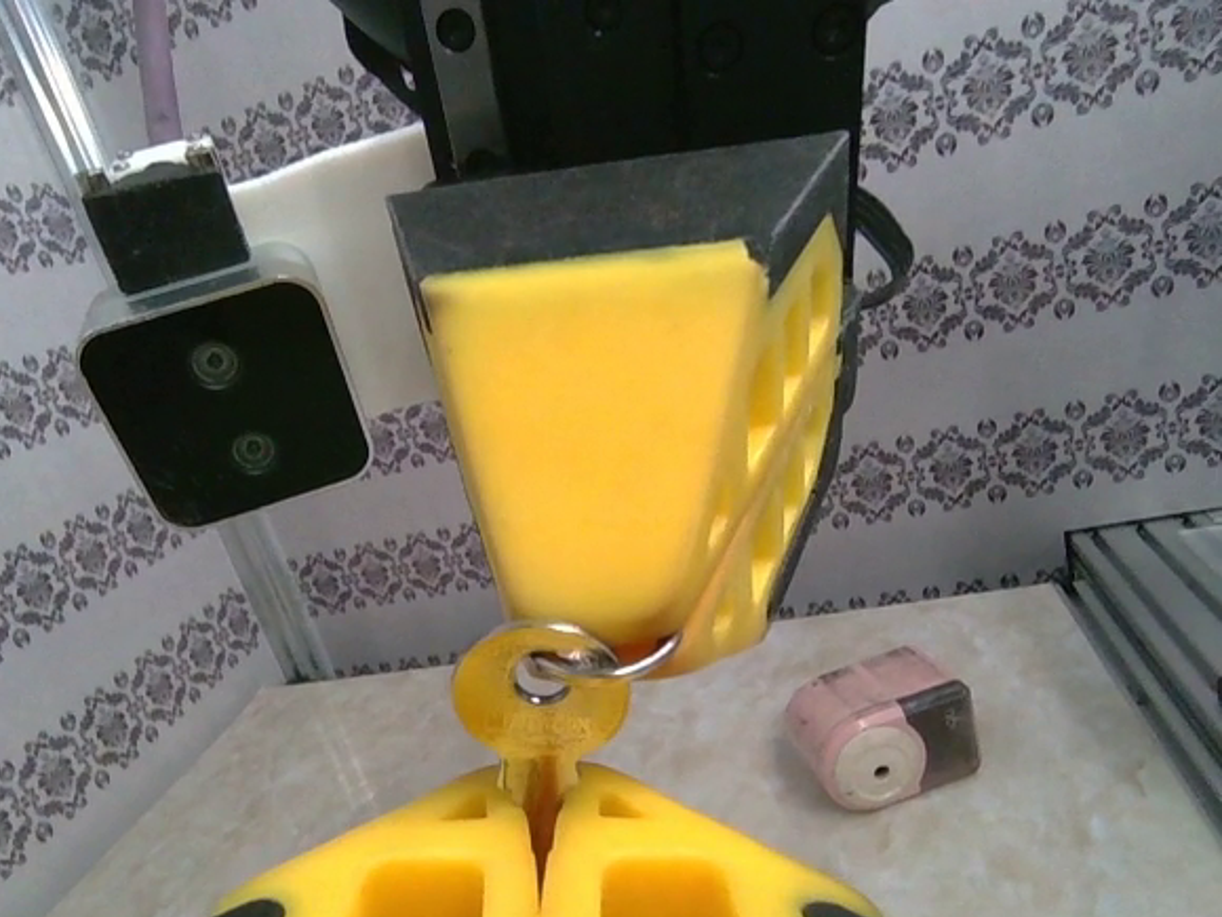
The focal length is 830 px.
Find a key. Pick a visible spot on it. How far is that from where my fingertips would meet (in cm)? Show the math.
Where the fingertips would meet: pixel (540, 815), depth: about 9.4 cm
Key: pixel (544, 732), depth: about 7.9 cm
Ahead = object depth - fingertip depth = 7.9 - 9.4 = -1.5 cm
Right of the fingertips: about 0.0 cm
Down from the fingertips: about -1.3 cm
Distance = sqrt(ahead^2 + right^2 + down^2) = sqrt((-1.5)^2 + 0.0^2 + (-1.3)^2) = 2.0 cm
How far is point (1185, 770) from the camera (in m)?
0.412
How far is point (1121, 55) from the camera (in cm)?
52.6
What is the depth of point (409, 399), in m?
0.174
